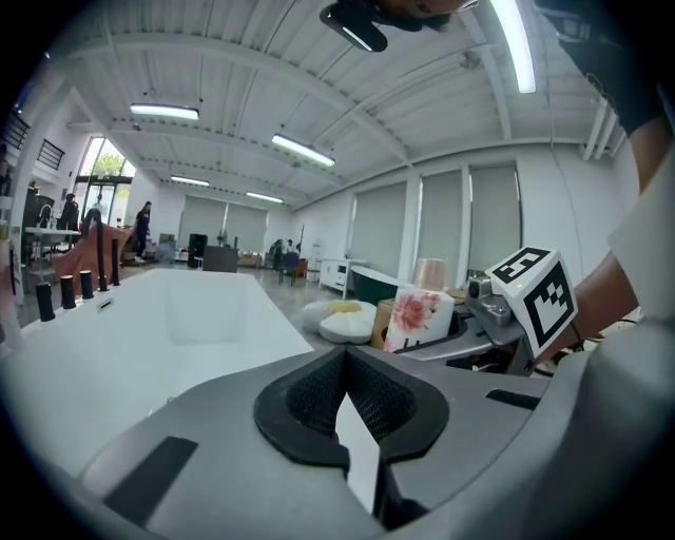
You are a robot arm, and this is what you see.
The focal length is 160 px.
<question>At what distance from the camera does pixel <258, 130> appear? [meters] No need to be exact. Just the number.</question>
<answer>2.1</answer>
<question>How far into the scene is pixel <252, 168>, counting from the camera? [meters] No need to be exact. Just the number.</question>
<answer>3.4</answer>
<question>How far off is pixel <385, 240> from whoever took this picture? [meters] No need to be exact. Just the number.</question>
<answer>3.1</answer>
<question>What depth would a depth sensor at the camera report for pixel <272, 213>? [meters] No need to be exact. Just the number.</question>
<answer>4.8</answer>
